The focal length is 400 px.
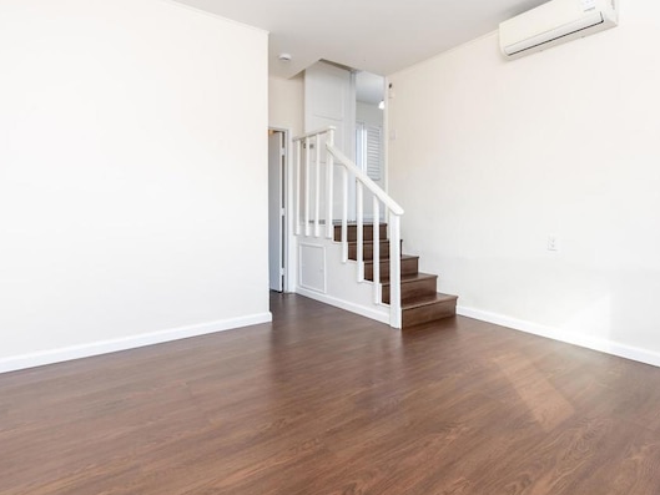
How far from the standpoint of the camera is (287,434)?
1850 mm

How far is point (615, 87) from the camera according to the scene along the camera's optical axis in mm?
2660

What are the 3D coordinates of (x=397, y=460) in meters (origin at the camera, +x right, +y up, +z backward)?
(0.28, -0.88, -1.62)

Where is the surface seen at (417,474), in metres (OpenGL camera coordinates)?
(0.34, -0.89, -1.54)

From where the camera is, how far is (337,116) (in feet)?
17.0

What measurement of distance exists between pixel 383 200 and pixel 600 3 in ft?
6.74

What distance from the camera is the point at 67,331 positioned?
114 inches

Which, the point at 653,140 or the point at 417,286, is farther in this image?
the point at 417,286

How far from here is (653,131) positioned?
2.49 m

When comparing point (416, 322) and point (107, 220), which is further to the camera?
point (416, 322)

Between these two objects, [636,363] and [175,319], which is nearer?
[636,363]

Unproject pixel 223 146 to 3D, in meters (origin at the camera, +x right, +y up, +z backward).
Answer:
(-0.90, 0.86, -3.46)

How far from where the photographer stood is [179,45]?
3.20 meters

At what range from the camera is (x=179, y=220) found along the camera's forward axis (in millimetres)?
3284

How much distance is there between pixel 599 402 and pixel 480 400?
64 cm

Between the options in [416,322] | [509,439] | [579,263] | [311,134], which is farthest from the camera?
[311,134]

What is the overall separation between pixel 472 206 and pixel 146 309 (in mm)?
2992

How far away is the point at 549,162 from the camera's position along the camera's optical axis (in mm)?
3114

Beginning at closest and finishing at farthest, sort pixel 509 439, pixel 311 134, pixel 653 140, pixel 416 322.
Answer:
pixel 509 439 → pixel 653 140 → pixel 416 322 → pixel 311 134

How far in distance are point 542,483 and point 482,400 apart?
66cm

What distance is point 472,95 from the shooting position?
12.2 feet

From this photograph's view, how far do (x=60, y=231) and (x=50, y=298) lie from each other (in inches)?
18.1

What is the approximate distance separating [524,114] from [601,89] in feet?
2.02
